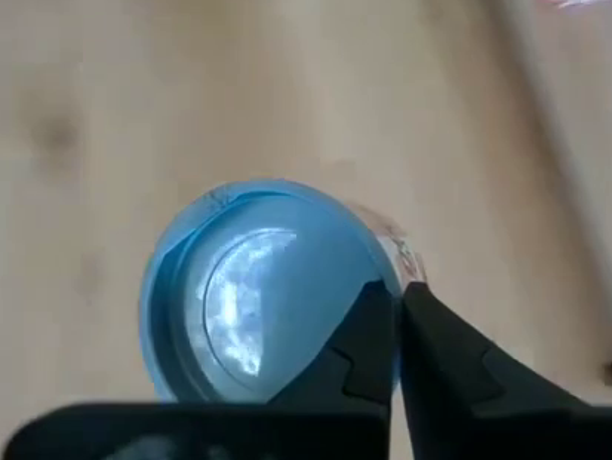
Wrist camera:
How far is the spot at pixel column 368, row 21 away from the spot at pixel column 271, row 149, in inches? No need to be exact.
My estimate is 5 inches.
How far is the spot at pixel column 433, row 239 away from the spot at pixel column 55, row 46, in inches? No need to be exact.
My estimate is 11 inches.
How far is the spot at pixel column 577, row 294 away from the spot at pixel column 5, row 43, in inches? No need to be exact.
My estimate is 16 inches.
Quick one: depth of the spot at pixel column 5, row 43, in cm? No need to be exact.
Roughly 33 centimeters.
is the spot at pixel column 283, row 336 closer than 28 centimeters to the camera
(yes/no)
Yes.
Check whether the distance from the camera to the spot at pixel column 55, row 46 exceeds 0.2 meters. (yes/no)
Yes.
